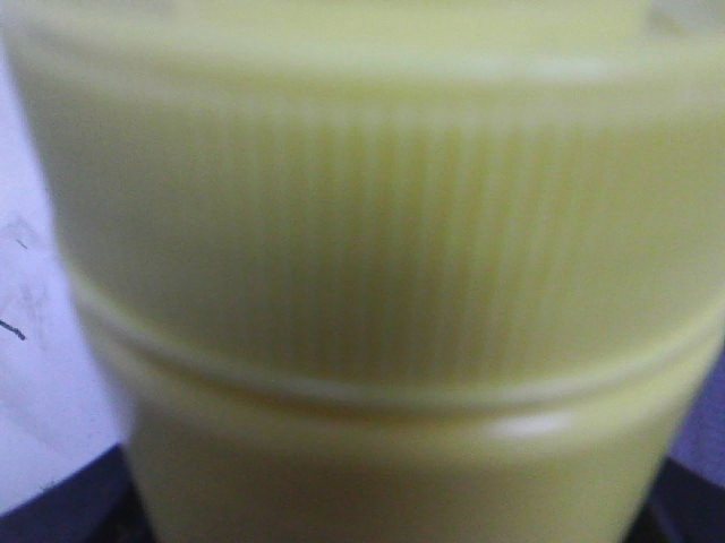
Operator: Estimate how far the surface at (531, 359) lies from the surface at (517, 485) in the physical scene.
Robot: roughly 3.4 inches
Operator: How far off is the surface at (375, 112) from whoever took this picture?
Robot: Depth: 6.0 inches.
Operator: From the camera's point of view, which is nearer: the surface at (232, 382) or the surface at (436, 65)?
Robot: The surface at (232, 382), by the look of it.
Operator: Would you say the surface at (713, 312) sits under 3 inches away from the camera? (yes/no)
Robot: no
Operator: I want to know how far the surface at (531, 359) is from the camera.
Robot: It's about 6.0 inches away.
Operator: What's the camera depth reading for the surface at (654, 471)?
Robot: About 2.6 inches.
Operator: Find the real distance, not the image one, between the surface at (232, 382) and the surface at (654, 471).
Robot: Straight line: 3.6 inches.
Operator: Guess how far the surface at (517, 485) is from the lens.
Robot: Close to 2.8 inches.
